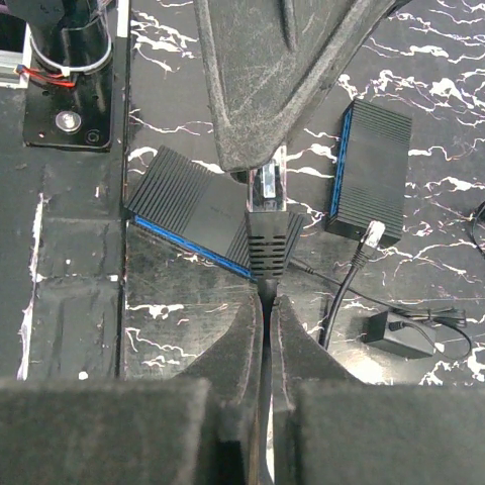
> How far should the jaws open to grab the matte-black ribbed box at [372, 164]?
69 mm.
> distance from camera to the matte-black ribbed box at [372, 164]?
420 mm.
